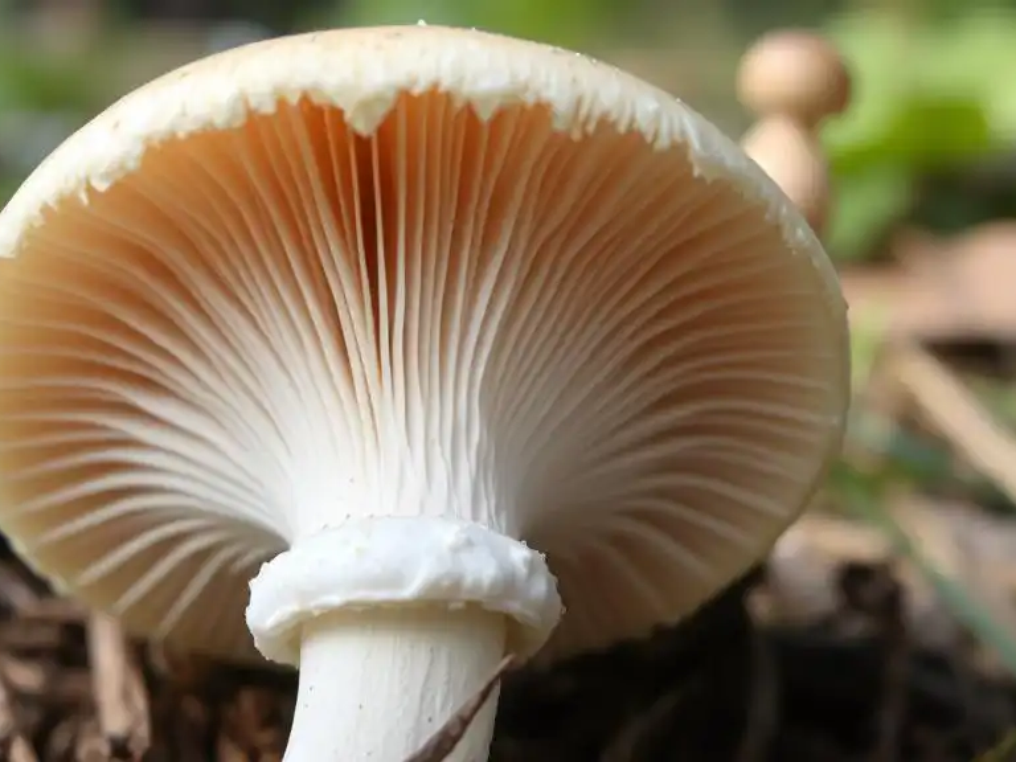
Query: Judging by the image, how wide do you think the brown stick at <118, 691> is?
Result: roughly 0.5 centimetres
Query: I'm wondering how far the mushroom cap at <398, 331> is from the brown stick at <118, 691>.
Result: roughly 5.6 centimetres
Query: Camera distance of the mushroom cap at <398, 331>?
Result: roughly 16.5 centimetres
